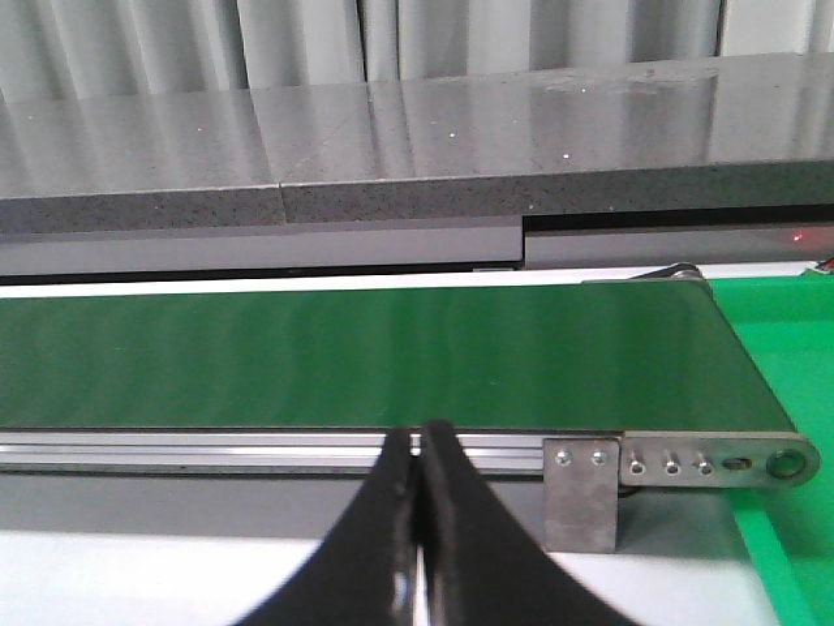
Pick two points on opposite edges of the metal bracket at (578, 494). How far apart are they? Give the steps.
Physical size ≈ 3.2 cm
Edges: (545, 494), (617, 494)
Apparent size = 617 - 545 = 72 px
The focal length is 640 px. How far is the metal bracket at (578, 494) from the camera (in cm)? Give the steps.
Depth = focal length · physical size / apparent size = 640 · 3.2 / 72 = 28.4 cm
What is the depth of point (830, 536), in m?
0.309
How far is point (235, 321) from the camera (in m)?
0.412
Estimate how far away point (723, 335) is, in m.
0.349
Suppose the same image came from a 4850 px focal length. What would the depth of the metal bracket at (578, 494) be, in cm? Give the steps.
Depth = focal length · physical size / apparent size = 4850 · 3.2 / 72 = 215.6 cm
